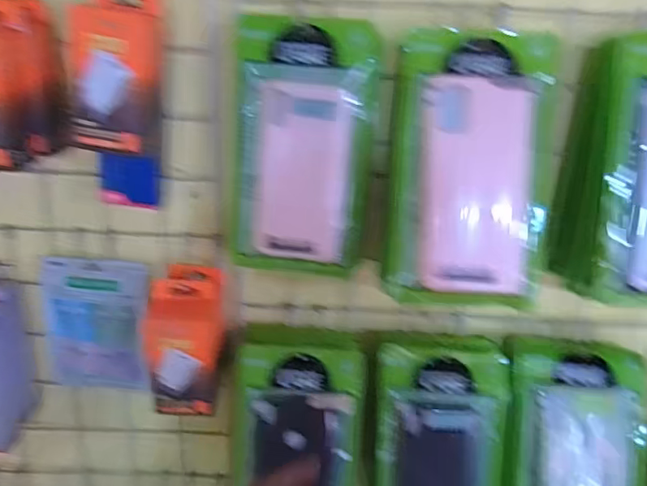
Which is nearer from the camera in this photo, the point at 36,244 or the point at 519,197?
the point at 519,197

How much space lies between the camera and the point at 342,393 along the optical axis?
0.509 metres

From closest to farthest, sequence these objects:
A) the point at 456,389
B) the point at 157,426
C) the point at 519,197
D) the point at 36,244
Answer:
the point at 519,197, the point at 456,389, the point at 36,244, the point at 157,426

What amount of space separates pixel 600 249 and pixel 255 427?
33.5 centimetres

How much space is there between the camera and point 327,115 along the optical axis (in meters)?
0.447

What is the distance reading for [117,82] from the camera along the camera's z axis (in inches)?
16.55

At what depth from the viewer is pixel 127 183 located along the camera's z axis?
0.485m

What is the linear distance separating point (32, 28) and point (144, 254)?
0.215 m

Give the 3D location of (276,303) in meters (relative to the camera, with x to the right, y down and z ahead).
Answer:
(-0.047, 0.060, 0.550)

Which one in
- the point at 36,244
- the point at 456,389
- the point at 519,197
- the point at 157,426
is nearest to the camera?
the point at 519,197

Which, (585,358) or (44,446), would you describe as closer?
(585,358)

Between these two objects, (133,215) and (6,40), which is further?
(133,215)

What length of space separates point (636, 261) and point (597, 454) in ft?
0.622

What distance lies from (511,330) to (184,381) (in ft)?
1.082

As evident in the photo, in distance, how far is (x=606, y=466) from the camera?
1.591ft

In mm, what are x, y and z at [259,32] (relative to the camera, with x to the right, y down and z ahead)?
(-50, -165, 432)

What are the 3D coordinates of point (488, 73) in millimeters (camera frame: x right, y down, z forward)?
(124, -127, 407)

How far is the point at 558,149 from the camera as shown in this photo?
498 millimetres

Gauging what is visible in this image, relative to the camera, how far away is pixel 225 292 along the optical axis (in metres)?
0.543

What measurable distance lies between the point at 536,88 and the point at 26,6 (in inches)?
15.83

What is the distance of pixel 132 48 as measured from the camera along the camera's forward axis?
0.421 m

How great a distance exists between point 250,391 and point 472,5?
0.387m

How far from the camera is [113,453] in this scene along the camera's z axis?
0.609 meters
